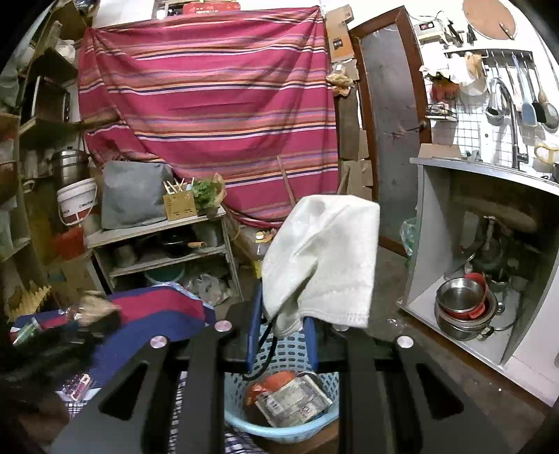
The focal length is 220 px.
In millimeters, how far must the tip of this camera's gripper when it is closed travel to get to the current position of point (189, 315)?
408

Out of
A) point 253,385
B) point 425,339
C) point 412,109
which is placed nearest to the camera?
point 253,385

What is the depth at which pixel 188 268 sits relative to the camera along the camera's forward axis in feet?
3.996

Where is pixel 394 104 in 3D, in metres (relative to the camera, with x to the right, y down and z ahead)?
(0.802, -0.878, 1.164)

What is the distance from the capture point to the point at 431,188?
649 millimetres

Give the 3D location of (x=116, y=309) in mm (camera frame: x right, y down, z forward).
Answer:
(-151, 73, 146)

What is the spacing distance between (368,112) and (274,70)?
0.777 m

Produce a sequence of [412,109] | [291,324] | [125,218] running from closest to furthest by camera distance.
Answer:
1. [291,324]
2. [125,218]
3. [412,109]

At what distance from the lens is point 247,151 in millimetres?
1388

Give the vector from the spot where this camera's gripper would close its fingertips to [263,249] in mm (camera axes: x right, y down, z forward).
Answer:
(-102, 90, 1221)

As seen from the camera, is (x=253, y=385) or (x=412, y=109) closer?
(x=253, y=385)

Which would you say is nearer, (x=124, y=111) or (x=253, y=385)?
(x=253, y=385)

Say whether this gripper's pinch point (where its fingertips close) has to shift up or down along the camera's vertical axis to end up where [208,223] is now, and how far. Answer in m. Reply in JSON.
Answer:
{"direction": "up", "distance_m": 0.067}

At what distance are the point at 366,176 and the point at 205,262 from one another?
4.506 ft

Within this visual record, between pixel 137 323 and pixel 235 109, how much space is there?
133.1cm

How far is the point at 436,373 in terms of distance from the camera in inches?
1.71

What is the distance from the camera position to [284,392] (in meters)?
0.335

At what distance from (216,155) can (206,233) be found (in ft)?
1.806

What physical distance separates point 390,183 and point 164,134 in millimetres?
1606

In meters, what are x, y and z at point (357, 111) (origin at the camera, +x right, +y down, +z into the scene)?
(0.632, -0.965, 1.485)

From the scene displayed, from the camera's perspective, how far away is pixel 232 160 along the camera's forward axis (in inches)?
53.59

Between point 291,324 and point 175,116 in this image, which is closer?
point 291,324

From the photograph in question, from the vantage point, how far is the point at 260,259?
133.5cm

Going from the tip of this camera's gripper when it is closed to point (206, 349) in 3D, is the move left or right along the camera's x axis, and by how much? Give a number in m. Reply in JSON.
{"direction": "left", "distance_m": 0.026}

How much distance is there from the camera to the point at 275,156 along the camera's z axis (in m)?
1.502

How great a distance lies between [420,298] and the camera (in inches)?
32.24

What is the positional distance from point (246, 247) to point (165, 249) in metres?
0.551
